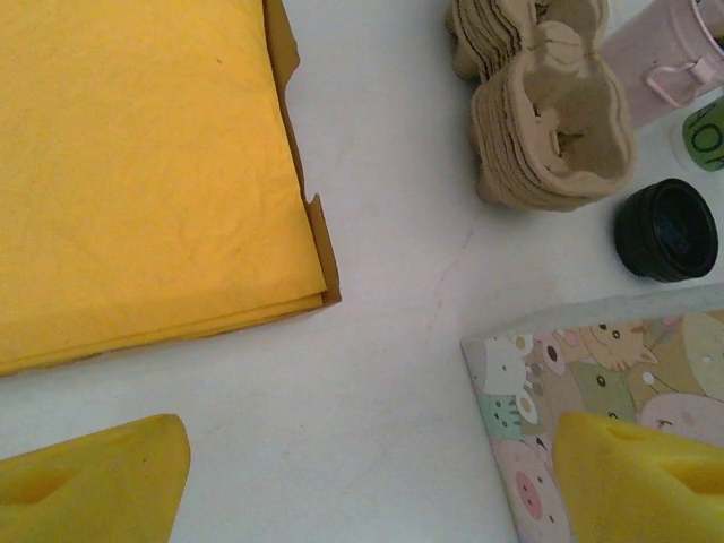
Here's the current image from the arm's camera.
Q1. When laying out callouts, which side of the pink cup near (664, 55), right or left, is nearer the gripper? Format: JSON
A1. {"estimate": "left"}

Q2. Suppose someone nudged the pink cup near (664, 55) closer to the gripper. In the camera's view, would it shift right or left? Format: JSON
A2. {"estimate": "left"}

